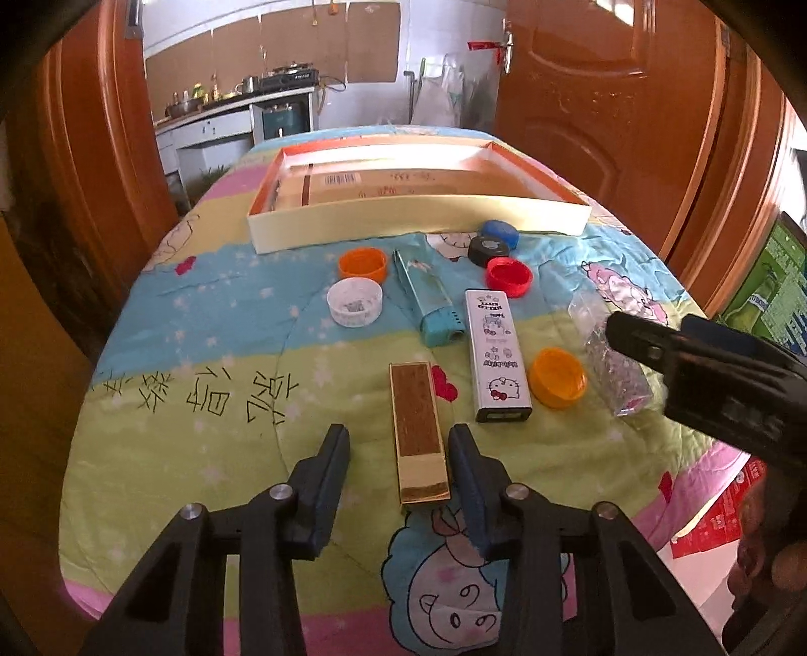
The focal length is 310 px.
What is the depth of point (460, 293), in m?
0.186
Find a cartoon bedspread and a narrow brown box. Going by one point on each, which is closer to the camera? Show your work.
Cartoon bedspread: at (222, 379), depth ≈ 13.9 cm
Narrow brown box: at (418, 440), depth ≈ 10.8 cm
Depths: 10.8 < 13.9
Closer to the camera: narrow brown box
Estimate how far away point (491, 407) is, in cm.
12.7
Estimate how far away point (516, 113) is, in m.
0.759
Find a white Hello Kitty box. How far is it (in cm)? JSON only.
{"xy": [497, 365], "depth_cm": 13.9}
